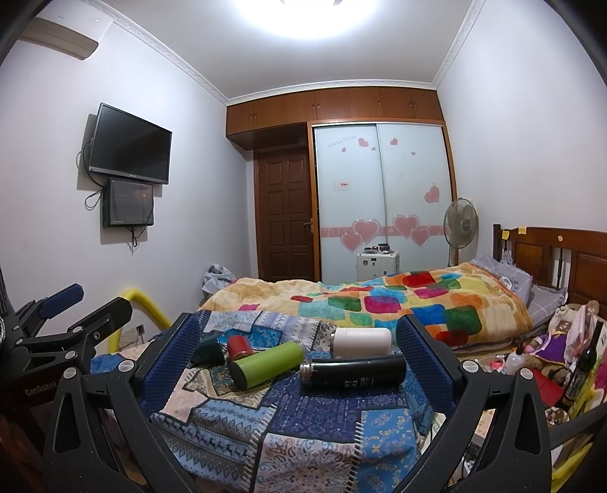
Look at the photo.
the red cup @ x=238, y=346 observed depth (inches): 20.0
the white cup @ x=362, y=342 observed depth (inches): 18.7
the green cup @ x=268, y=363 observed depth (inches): 17.2
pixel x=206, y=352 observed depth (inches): 19.4
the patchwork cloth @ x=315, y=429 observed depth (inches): 11.4
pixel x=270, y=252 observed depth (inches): 125.1
